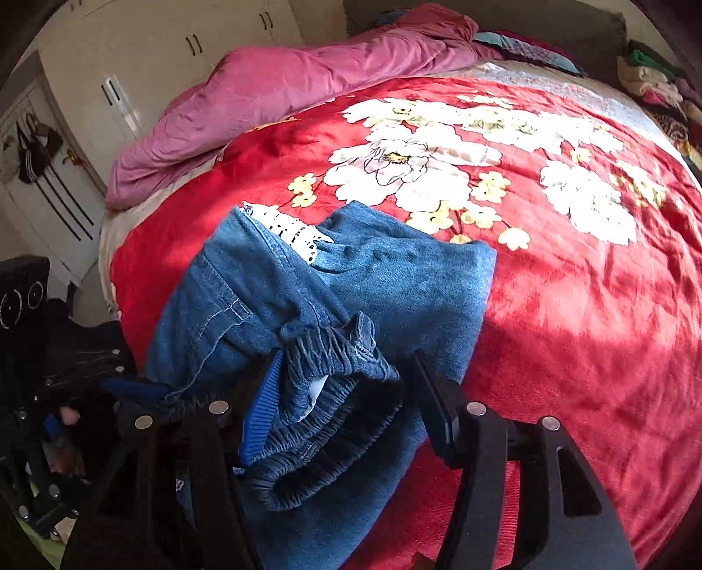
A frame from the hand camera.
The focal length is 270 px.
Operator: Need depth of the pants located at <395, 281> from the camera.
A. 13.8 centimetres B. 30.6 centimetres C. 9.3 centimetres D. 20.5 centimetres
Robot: A.
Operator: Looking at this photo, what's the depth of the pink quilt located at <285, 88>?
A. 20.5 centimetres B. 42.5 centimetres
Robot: B.
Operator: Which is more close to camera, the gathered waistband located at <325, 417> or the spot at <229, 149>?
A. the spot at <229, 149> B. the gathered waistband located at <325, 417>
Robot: B.
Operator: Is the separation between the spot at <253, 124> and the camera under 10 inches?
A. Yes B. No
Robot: B.
